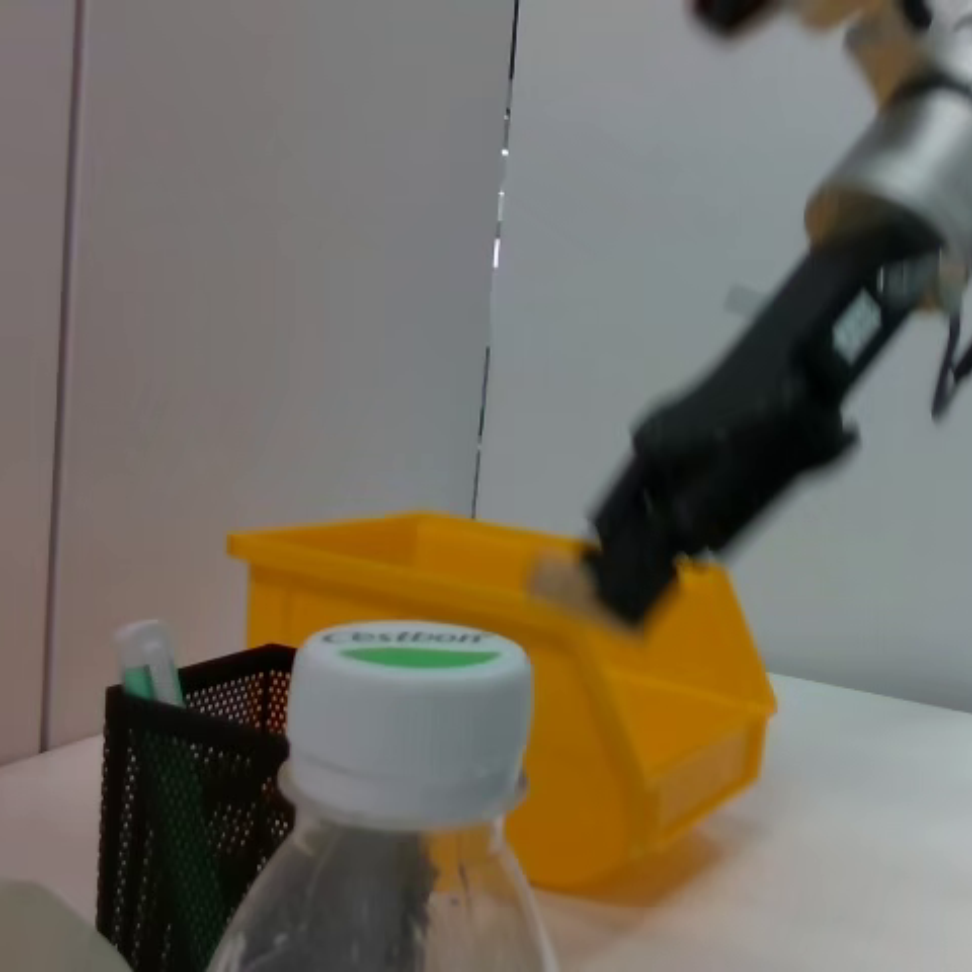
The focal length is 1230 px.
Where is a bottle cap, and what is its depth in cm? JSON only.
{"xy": [408, 709], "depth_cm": 15.1}
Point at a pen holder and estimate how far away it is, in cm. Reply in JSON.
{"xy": [195, 819], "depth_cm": 34.5}
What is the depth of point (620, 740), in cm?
46.4
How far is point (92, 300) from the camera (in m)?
0.59
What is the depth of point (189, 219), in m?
0.64
